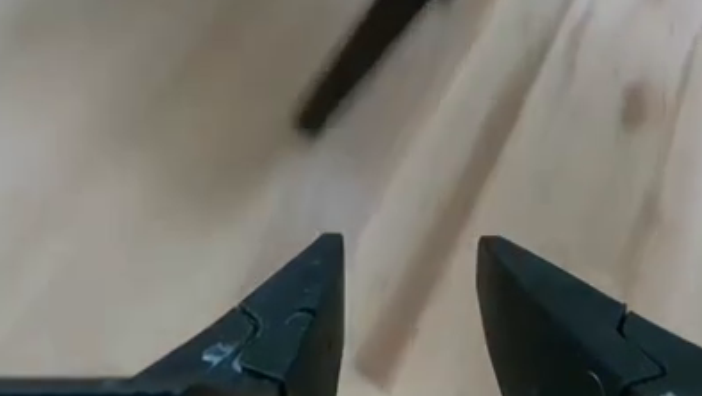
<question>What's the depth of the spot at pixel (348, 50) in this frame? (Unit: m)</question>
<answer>0.210</answer>
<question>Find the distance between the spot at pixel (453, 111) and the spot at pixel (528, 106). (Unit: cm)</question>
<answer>4.9</answer>
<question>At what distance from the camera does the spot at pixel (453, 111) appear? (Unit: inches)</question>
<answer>11.9</answer>
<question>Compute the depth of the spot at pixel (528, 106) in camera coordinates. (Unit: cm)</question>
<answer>32.1</answer>
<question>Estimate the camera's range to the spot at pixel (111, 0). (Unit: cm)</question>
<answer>25.9</answer>
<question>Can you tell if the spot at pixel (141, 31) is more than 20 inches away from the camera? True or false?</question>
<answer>false</answer>
